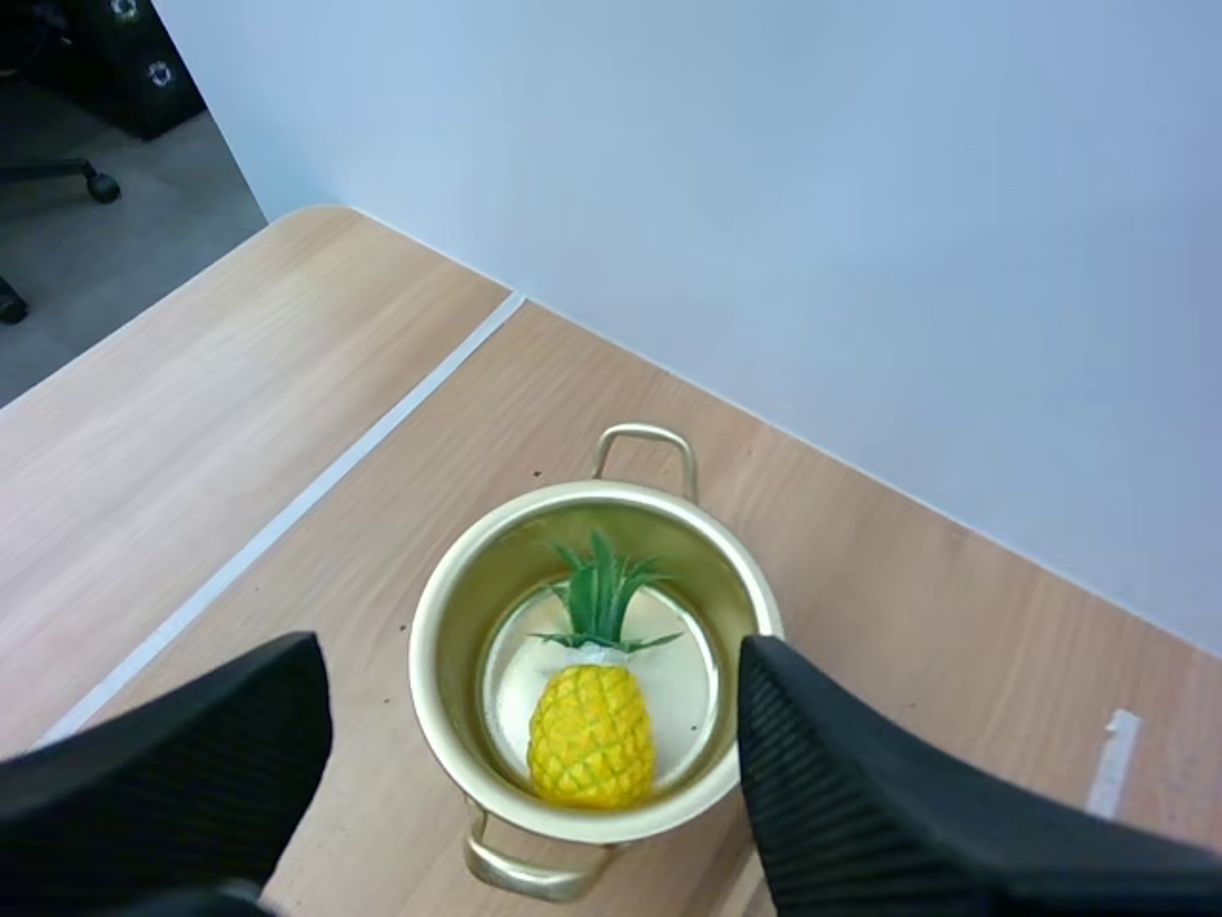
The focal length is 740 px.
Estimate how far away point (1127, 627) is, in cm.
40.6
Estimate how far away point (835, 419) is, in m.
0.445
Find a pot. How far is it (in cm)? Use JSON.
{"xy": [478, 667], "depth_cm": 37.7}
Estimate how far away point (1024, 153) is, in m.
0.274
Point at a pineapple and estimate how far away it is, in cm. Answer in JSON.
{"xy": [592, 734], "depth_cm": 31.6}
